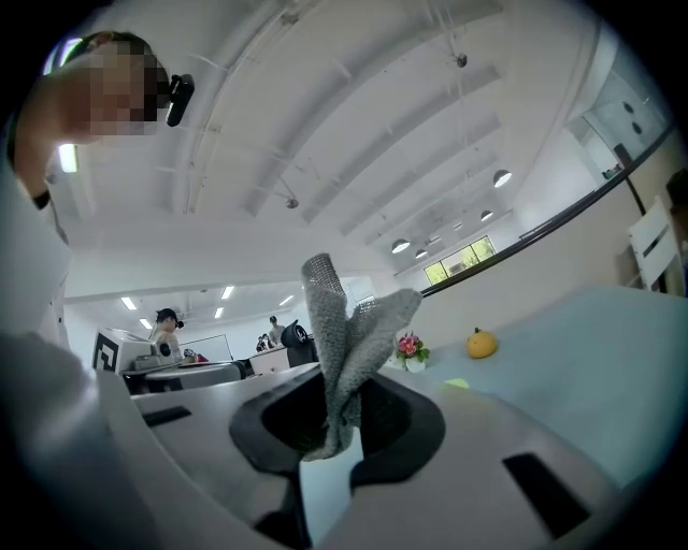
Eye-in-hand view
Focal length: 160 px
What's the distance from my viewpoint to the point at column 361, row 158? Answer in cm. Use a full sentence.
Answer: The range from the camera to the point at column 361, row 158 is 285.5 cm.
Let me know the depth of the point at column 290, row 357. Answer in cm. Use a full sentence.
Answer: The camera sees the point at column 290, row 357 at a depth of 109.1 cm.
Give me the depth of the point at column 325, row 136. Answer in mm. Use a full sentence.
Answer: From where the picture was taken, the point at column 325, row 136 is about 2133 mm away.
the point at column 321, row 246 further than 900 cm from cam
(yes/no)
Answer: no
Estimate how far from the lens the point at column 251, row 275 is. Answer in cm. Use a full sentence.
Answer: From the viewpoint of this photo, the point at column 251, row 275 is 254.5 cm away.
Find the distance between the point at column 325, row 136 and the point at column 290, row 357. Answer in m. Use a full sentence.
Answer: The distance of the point at column 325, row 136 from the point at column 290, row 357 is about 3.073 m.
